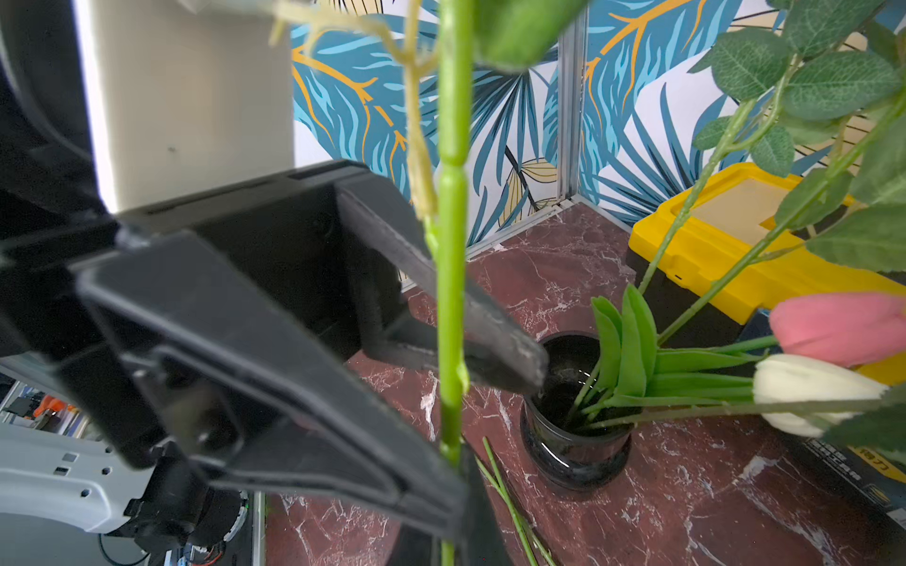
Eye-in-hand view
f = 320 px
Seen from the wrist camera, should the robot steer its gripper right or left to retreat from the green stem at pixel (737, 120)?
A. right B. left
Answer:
B
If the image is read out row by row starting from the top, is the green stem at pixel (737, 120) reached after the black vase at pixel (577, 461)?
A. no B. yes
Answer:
A
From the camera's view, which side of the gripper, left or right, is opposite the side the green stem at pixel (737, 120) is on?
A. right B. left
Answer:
B
